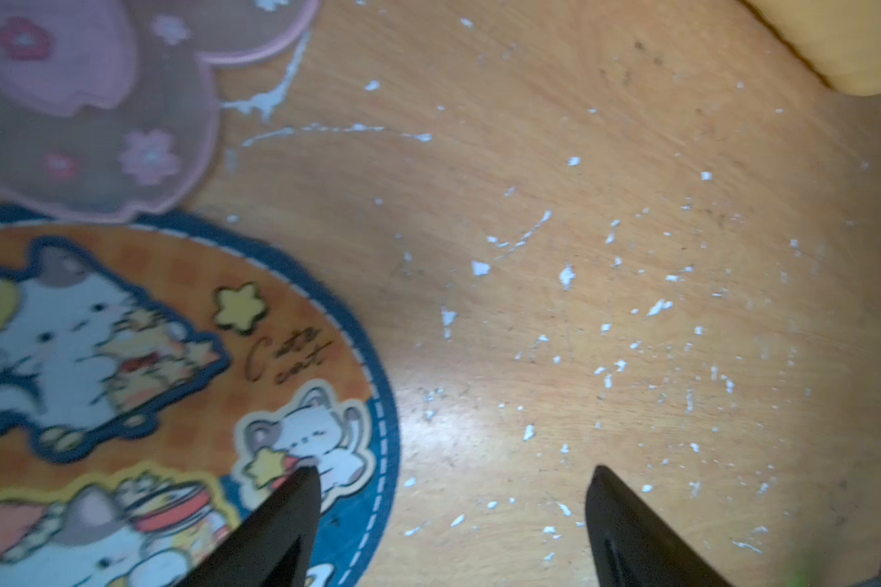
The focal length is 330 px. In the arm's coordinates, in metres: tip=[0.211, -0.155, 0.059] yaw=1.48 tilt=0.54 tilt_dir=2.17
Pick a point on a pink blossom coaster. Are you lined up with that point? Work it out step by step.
Pink blossom coaster: at (92, 101)
Spot straight below the gripper: (389, 404)
Gap right in the picture: about -0.085 m
Gap up in the picture: about 0.103 m
Picture right, in the arm's axes = (cos(yaw), sin(yaw)) = (cos(1.48), sin(1.48)) = (0.091, 0.996)
Picture up, in the arm's axes = (-sin(yaw), cos(yaw)) = (-0.996, 0.091)
Move = gap right * picture right + gap up * picture up = -0.085 * (0.091, 0.996) + 0.103 * (-0.996, 0.091) = (-0.110, -0.075) m
Goal = tip + move = (0.211, -0.155) + (-0.110, -0.075) = (0.101, -0.230) m
Distance to move = sqrt((-0.110)^2 + (-0.075)^2) = 0.133 m
Lined up (within 0.02 m)? 0.133 >= 0.02, so no
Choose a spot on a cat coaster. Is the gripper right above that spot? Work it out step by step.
Cat coaster: at (117, 356)
Spot straight below the gripper: (389, 404)
Gap right in the picture: about -0.087 m
Gap up in the picture: about 0.030 m
Picture right, in the arm's axes = (cos(yaw), sin(yaw)) = (cos(1.48), sin(1.48)) = (0.091, 0.996)
Picture up, in the arm's axes = (-sin(yaw), cos(yaw)) = (-0.996, 0.091)
Move = gap right * picture right + gap up * picture up = -0.087 * (0.091, 0.996) + 0.030 * (-0.996, 0.091) = (-0.038, -0.084) m
Goal = tip + move = (0.211, -0.155) + (-0.038, -0.084) = (0.173, -0.239) m
Distance to move = sqrt((-0.038)^2 + (-0.084)^2) = 0.092 m
Lined up (within 0.02 m)? 0.092 >= 0.02, so no
